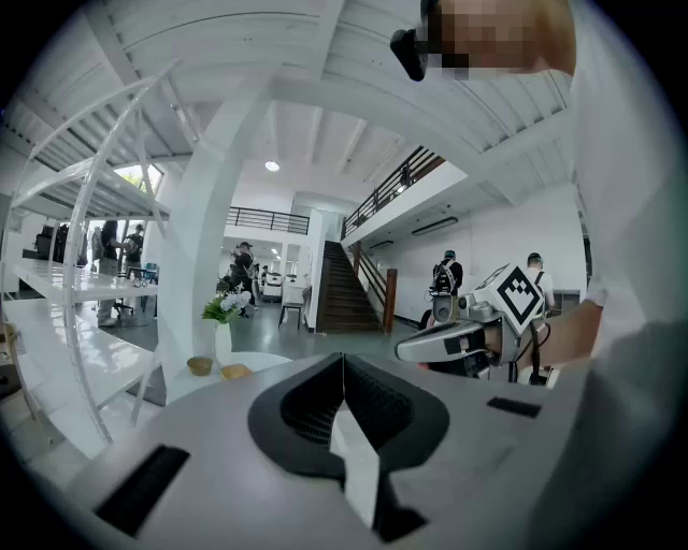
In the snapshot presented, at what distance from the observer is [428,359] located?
0.164 metres

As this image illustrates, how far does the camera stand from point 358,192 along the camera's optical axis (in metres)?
6.260

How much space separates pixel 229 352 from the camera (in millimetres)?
616

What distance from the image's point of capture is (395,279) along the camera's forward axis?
312.1 centimetres

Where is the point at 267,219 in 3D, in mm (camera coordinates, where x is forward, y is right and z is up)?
(5525, -2791, 2046)

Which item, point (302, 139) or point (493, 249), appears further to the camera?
point (302, 139)

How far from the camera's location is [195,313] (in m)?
0.588

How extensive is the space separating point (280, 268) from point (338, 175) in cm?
433.4

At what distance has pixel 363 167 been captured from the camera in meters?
5.608

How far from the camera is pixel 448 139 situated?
1123 mm

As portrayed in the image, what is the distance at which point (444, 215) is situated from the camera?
3.071 metres

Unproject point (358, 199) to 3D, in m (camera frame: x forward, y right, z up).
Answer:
(6.260, 0.628, 3.090)

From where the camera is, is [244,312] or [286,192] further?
[286,192]

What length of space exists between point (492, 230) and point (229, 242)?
293.21 inches

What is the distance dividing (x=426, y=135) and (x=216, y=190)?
1.761 m

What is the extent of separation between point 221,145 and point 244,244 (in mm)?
2891

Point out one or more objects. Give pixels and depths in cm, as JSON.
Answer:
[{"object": "staircase", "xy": [344, 290], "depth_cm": 379.1}, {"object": "container", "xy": [237, 372], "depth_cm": 57.4}]

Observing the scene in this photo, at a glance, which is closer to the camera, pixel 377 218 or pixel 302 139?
pixel 377 218
